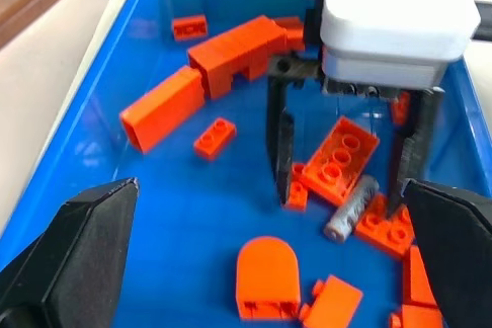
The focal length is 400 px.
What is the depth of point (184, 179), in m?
0.26
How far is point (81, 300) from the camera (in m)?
0.07
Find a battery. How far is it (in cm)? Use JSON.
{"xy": [345, 217], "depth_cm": 21.8}
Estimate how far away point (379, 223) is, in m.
0.21
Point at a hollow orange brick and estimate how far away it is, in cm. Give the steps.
Position in the image: (222, 131)
Opposite edges: (200, 155), (229, 121)
Size in pixels = √((229 - 200)² + (155 - 121)²) = 45 px
Real size ≈ 3.1 cm
Distance = focal length · real size / size in pixels = 400 · 3.1 / 45 = 27.6 cm
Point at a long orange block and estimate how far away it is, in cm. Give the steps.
Position in the image: (332, 171)
Opposite edges: (319, 148), (359, 174)
Size in pixels = √((359 - 319)² + (174 - 148)²) = 48 px
Real size ≈ 2.8 cm
Distance = focal length · real size / size in pixels = 400 · 2.8 / 48 = 23.3 cm
